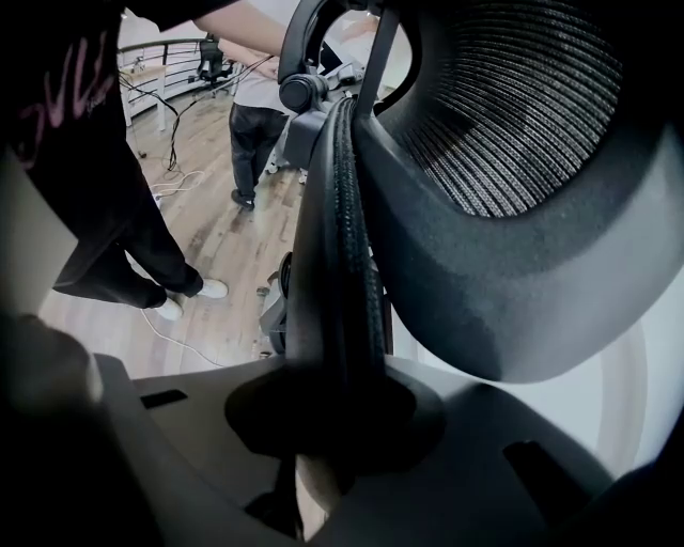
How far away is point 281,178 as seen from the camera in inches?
72.63

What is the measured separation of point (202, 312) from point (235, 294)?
0.903 feet

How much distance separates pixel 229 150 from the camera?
161.7cm

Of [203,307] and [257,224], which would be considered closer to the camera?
[203,307]

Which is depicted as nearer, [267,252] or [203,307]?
[203,307]

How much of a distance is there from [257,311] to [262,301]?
0.275 feet

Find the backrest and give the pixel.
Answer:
(513, 119)

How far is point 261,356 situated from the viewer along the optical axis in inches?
38.71

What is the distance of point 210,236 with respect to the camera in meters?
1.142

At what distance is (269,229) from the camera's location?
1454 mm

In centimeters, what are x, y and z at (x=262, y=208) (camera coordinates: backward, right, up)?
(-151.3, -81.8, 64.5)

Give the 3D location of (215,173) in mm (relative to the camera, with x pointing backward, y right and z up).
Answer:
(-1395, -1436, 1112)

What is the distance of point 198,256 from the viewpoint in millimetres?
1034

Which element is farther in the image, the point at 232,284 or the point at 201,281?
the point at 232,284

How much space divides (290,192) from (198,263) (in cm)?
129.0

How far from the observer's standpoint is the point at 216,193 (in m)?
1.317

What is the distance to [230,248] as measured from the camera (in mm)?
1193

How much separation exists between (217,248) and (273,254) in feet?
1.562
